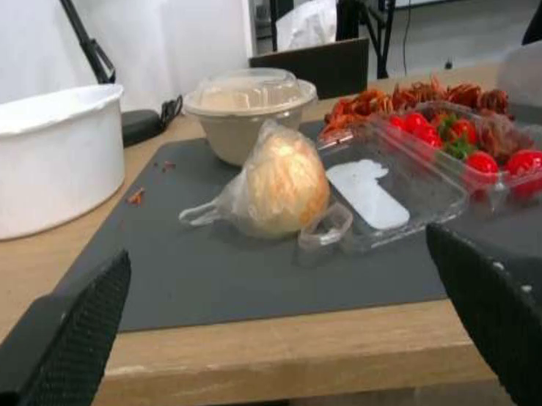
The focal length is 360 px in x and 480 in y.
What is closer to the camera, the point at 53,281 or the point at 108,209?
the point at 53,281

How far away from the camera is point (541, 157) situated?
0.954 feet

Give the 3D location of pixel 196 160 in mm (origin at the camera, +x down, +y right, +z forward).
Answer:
(-44, -106, 497)

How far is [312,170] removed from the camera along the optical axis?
11.76 inches

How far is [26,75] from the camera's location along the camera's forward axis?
2.509 ft

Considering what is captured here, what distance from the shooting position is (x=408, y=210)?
0.980ft

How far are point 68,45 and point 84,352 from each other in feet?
2.717

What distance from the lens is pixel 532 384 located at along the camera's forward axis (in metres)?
0.077

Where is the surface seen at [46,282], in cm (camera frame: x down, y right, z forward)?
(5.2, -19.7, 29.5)

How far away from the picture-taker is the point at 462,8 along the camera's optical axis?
2.622 metres

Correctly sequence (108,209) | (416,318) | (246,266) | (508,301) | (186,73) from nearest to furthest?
(508,301), (416,318), (246,266), (108,209), (186,73)

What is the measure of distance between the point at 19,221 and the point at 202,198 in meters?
0.196

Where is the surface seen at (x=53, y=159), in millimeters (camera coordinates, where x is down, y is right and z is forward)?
(-34, -226, 353)

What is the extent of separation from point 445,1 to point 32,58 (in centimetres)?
252.1

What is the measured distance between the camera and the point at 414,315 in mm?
213

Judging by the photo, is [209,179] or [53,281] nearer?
[53,281]

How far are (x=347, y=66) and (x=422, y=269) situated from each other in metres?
0.512

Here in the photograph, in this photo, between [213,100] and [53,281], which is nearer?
[53,281]

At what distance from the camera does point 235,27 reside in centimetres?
73.5

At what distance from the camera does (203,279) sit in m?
0.267

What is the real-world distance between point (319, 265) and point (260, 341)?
73 mm

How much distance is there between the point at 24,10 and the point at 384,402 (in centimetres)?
123.3

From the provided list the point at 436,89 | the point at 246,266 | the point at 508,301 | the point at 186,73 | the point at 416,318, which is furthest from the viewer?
the point at 186,73
